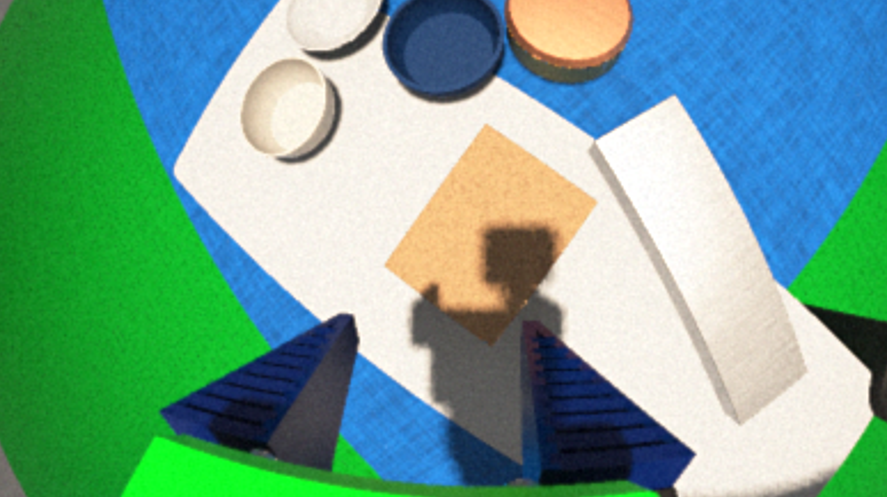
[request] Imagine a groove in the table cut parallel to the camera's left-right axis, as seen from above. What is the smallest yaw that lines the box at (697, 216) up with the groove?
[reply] About 60°
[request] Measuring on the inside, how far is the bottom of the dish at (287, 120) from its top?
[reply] About 3.0 cm
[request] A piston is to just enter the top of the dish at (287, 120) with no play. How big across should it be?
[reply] About 7.0 cm
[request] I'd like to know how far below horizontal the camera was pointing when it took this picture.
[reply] About 79°
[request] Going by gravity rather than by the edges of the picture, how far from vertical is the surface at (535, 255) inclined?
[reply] About 90°
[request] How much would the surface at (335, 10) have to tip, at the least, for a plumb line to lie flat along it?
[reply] About 89°
